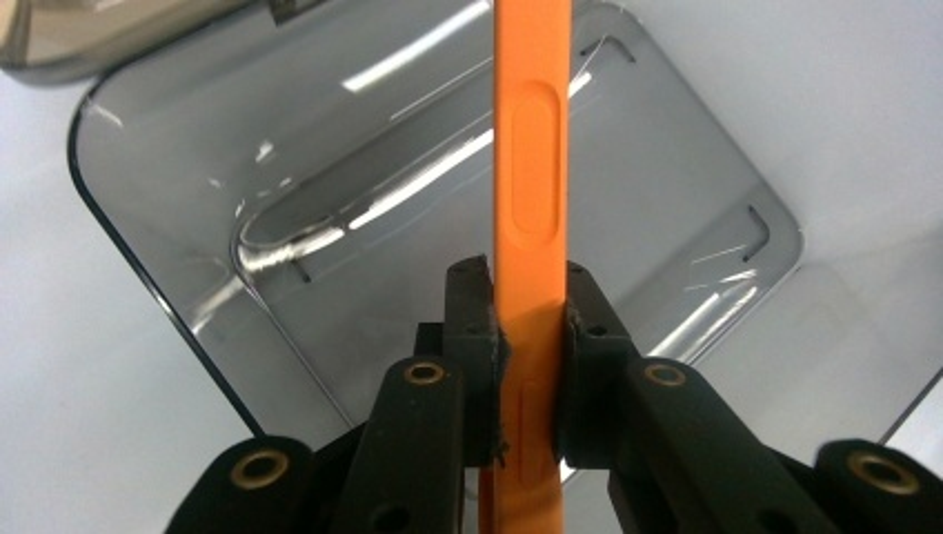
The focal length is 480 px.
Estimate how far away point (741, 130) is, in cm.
24.5
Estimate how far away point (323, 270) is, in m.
0.196
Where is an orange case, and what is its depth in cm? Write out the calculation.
Pixel: (521, 495)
Edge pixels: (496, 266), (563, 267)
Size in pixels = √((563 - 496)² + (267 - 266)²) = 67 px
True size ≈ 1.2 cm
Distance = focal length × true size / size in pixels = 480 × 1.2 / 67 = 8.6 cm
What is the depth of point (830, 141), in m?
0.254
